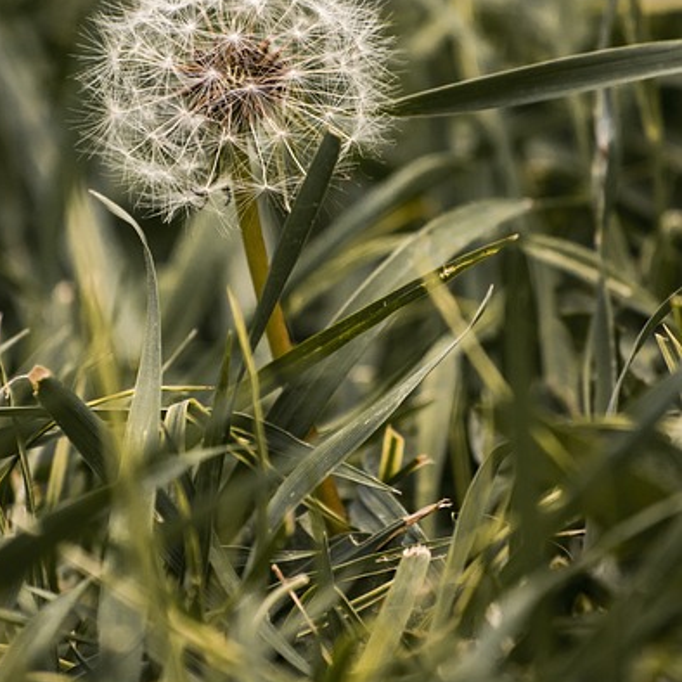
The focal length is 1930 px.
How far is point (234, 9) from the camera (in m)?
0.280
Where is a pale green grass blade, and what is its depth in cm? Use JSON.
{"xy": [369, 319], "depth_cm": 28.3}
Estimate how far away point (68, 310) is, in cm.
36.1
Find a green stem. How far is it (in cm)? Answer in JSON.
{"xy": [277, 315], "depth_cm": 28.2}
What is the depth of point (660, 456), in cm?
25.5
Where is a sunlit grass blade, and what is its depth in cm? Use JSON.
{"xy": [147, 364], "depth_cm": 27.4}
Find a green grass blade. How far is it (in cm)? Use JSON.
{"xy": [353, 435], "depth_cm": 27.5}
